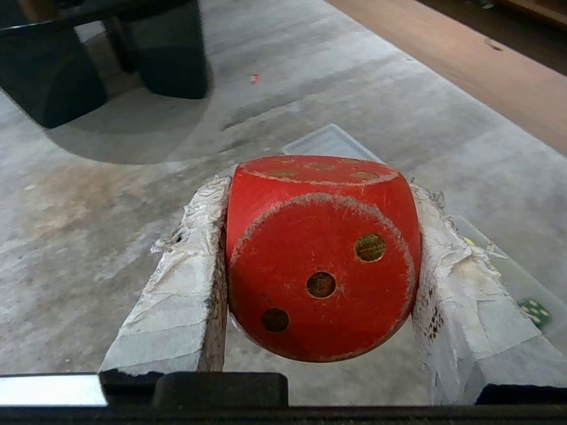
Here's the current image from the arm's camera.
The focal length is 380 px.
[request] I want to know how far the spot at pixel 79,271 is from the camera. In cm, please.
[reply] 87.8 centimetres
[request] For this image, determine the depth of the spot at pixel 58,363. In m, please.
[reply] 0.736 metres
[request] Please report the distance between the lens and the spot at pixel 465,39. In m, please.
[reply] 1.391 metres
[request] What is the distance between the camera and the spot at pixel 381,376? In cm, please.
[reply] 68.0 centimetres
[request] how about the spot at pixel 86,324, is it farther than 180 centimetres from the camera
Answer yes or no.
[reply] no
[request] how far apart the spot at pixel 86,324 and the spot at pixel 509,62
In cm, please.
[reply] 147.8 centimetres
